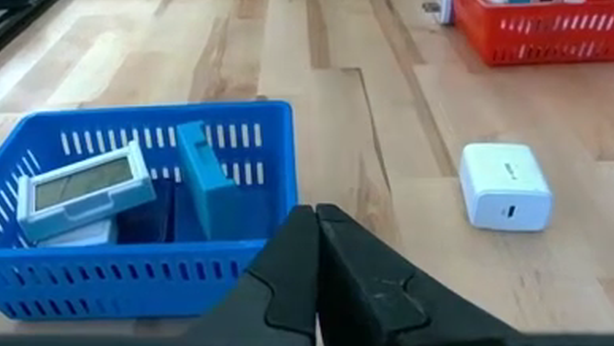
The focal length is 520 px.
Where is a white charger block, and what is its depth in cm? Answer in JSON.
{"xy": [508, 194], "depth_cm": 26.2}
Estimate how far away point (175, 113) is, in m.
0.289
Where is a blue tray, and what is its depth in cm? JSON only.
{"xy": [148, 280], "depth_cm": 21.2}
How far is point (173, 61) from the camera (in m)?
0.478
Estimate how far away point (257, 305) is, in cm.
6.4
